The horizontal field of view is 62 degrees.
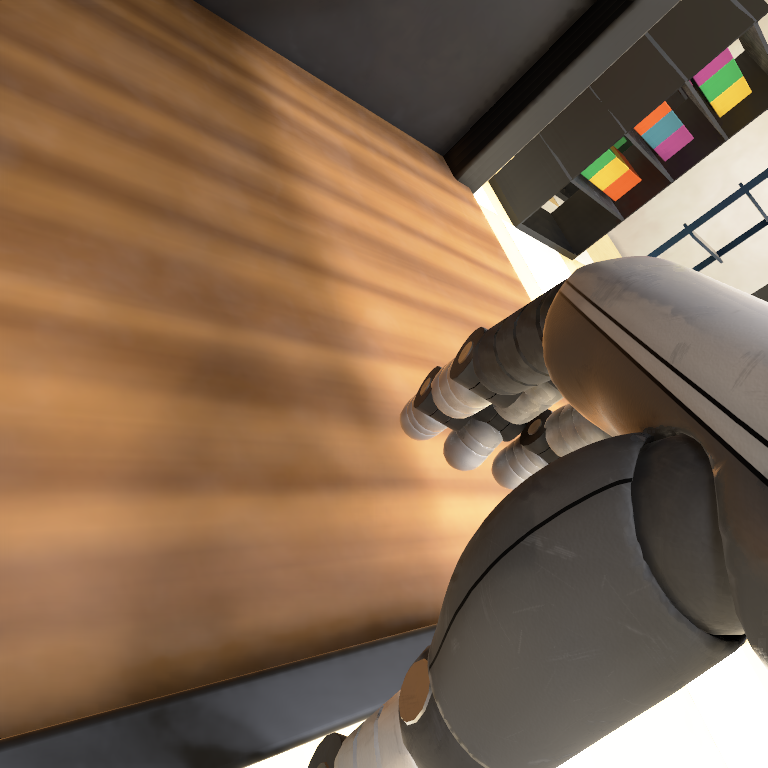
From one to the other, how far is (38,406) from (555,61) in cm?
60.2

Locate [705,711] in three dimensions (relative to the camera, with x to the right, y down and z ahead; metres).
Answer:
(1.194, 1.216, 2.350)

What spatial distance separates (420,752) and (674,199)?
6921 mm

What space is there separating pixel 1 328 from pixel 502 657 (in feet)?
0.666

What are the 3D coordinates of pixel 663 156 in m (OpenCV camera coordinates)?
(1.896, -1.543, 4.291)

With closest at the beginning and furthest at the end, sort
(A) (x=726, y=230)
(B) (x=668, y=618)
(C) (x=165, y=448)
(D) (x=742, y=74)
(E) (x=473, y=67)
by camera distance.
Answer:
(B) (x=668, y=618) < (C) (x=165, y=448) < (E) (x=473, y=67) < (D) (x=742, y=74) < (A) (x=726, y=230)

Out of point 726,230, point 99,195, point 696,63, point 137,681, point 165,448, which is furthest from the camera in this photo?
point 726,230

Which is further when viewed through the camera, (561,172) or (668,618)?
(561,172)

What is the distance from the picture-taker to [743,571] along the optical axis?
83 millimetres

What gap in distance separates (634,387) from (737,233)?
6.599 metres

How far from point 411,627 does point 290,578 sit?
0.214ft

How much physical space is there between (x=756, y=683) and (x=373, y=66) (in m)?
3.226

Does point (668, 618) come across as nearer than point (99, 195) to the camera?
Yes

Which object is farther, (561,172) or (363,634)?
(561,172)

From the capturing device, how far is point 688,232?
170.57 inches

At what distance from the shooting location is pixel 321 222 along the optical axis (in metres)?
0.429

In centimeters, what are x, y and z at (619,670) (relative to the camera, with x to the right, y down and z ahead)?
(3.7, 4.5, 9.9)

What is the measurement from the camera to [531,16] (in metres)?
0.597

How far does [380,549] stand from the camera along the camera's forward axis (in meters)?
0.292

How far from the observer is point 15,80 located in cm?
29.7

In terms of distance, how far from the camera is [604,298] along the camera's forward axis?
0.140 metres

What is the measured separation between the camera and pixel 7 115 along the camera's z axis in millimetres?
281

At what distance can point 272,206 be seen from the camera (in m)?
0.396
